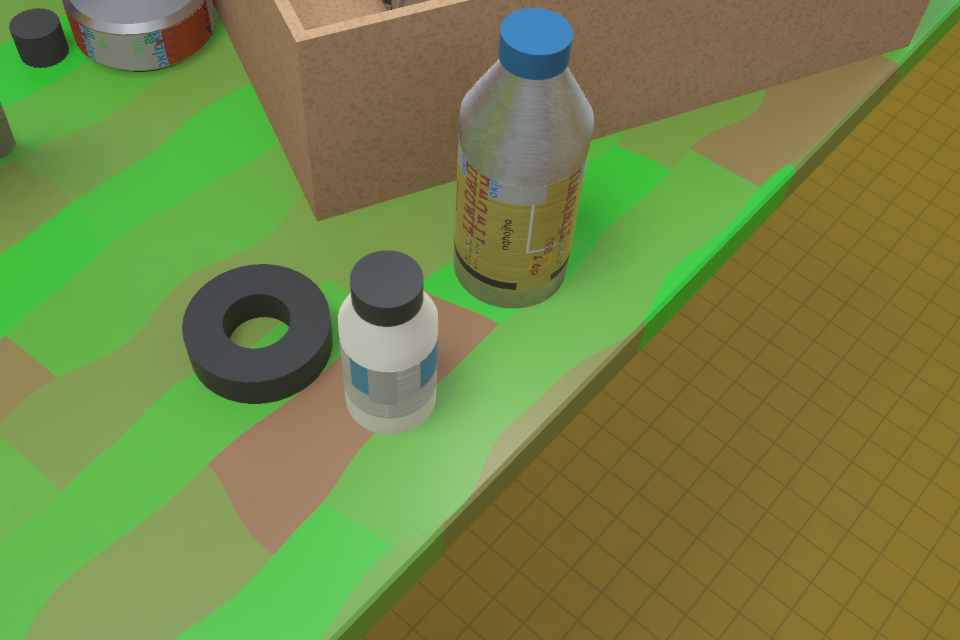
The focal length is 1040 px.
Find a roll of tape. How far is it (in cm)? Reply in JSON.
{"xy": [268, 363], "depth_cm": 48.3}
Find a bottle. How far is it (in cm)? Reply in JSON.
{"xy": [521, 165], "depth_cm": 44.9}
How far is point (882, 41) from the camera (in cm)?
65.5
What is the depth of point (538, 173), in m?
0.453
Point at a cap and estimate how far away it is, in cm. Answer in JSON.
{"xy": [39, 38], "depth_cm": 60.4}
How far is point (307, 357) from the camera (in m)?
0.486
